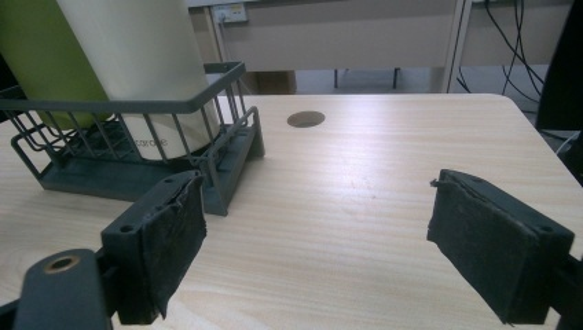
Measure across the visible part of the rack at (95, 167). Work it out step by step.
Real span ~ 25.1 cm
Edges: (24, 162), (261, 134)
Span in the image = sqrt((261 - 24)**2 + (162 - 134)**2) = 239 px
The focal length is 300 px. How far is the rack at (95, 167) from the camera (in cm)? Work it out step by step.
Distance = focal length * real span / span in the image = 300 * 25.1 / 239 = 31.5 cm
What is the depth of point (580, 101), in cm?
107.6
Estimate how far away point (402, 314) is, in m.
0.171
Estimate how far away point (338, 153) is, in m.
0.322
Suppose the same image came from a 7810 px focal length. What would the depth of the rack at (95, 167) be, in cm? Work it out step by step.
Distance = focal length * real span / span in the image = 7810 * 25.1 / 239 = 820.2 cm
